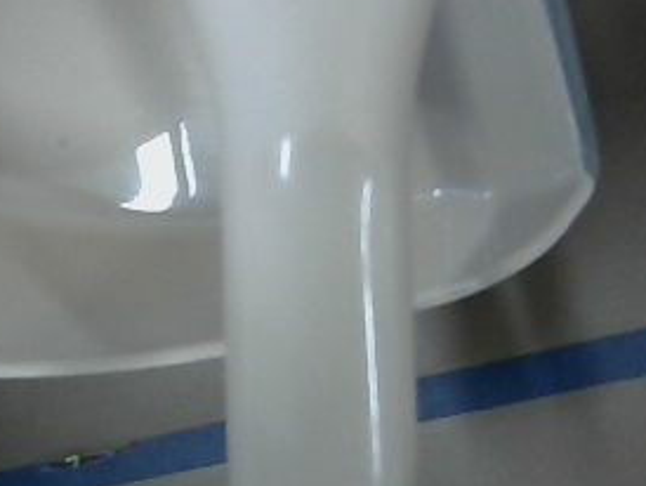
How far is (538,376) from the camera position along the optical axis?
22.4 cm

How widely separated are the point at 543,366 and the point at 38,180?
109mm

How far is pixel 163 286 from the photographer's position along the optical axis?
0.686 ft

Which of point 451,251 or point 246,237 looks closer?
point 246,237

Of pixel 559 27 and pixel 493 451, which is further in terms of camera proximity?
pixel 493 451

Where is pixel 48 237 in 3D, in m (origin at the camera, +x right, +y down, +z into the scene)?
(-0.056, -0.001, 0.221)

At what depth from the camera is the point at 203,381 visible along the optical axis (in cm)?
23.5

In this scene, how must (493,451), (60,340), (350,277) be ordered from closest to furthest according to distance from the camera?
1. (350,277)
2. (60,340)
3. (493,451)

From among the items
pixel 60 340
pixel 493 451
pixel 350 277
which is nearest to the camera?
pixel 350 277

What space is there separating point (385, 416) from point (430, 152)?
0.09 meters

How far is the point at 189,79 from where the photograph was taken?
0.694 ft

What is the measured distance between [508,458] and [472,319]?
0.03 metres

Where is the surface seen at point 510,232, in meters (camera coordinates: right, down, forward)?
(0.035, -0.002, 0.212)

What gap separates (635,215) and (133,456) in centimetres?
11.9

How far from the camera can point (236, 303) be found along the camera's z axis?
13.2cm

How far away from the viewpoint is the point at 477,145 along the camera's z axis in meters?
0.21

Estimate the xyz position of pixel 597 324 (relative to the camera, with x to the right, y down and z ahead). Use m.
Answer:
(0.053, 0.016, 0.219)

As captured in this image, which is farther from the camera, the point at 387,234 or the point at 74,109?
the point at 74,109

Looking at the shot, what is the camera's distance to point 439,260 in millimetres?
204

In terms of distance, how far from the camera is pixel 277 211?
0.421 feet

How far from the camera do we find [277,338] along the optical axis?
0.13 metres

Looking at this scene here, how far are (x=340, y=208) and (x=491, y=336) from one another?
102 mm

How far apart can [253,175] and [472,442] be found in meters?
0.12
